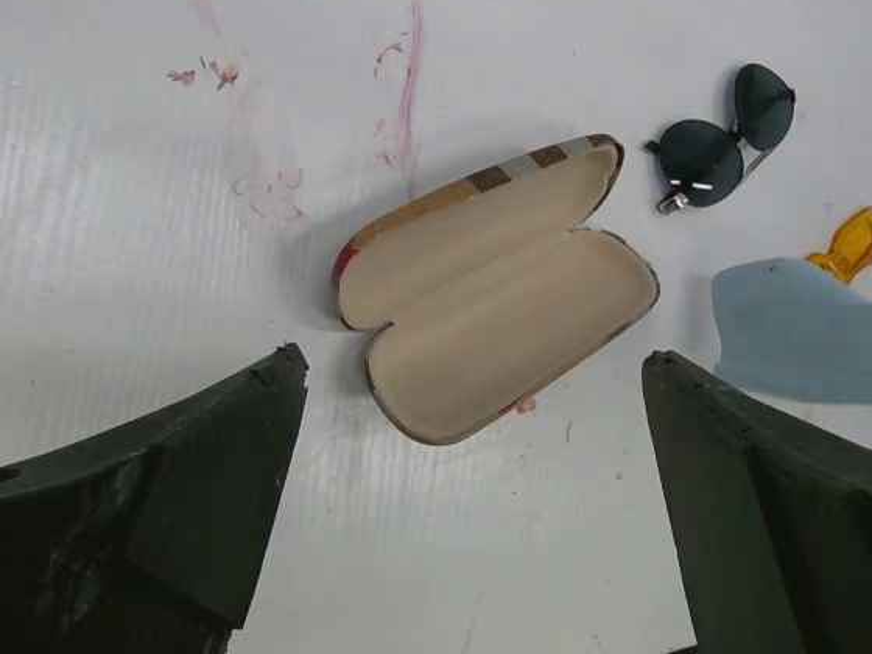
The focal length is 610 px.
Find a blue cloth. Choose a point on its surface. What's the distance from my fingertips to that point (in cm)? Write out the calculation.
Where the fingertips would meet: pixel (476, 364), depth ≈ 14.9 cm
Blue cloth: pixel (801, 338), depth ≈ 30.2 cm
Forward = object depth − fingertip depth = 30.2 − 14.9 = 15.3 cm
Right of the fingertips ≈ 15.5 cm
Down from the fingertips ≈ 0.7 cm
Total distance = √(forward² + right² + down²) = √(15.3² + 15.5² + 0.7²) = 21.8 cm
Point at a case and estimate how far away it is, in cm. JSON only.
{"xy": [483, 284], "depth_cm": 30.8}
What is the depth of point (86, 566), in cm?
7.0
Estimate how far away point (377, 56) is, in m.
0.276
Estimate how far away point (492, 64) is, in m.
0.309
